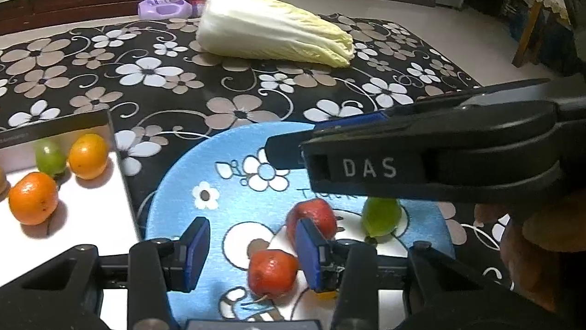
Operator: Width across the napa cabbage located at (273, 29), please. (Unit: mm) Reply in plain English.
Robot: A grasp on the napa cabbage located at (273, 29) requires a jaw opening of about 77 mm.
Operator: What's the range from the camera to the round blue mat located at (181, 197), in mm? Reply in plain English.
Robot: The round blue mat located at (181, 197) appears at a camera distance of 231 mm.
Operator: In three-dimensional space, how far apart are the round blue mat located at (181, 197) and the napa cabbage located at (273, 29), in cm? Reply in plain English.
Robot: Measured point to point, the round blue mat located at (181, 197) and the napa cabbage located at (273, 29) are 25.2 cm apart.
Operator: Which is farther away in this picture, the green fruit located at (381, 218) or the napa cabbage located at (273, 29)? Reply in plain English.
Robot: Checking the green fruit located at (381, 218) against the napa cabbage located at (273, 29), the farther from the camera turns out to be the napa cabbage.
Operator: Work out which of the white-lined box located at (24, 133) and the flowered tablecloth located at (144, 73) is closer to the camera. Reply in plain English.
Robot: Weighing the white-lined box located at (24, 133) against the flowered tablecloth located at (144, 73) for camera distance, the nearer is the white-lined box.
